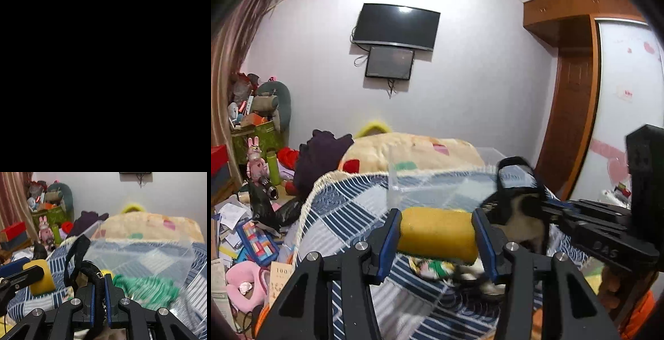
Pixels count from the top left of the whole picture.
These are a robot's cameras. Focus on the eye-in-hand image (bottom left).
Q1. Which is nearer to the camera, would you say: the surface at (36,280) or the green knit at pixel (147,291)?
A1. The surface at (36,280)

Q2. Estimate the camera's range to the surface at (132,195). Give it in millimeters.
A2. 1404mm

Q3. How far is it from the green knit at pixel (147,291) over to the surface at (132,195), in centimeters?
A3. 152.0cm

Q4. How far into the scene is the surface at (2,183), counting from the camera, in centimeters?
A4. 104.3cm

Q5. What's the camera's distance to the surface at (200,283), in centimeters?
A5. 18.7cm

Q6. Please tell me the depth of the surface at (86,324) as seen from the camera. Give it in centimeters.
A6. 6.6cm

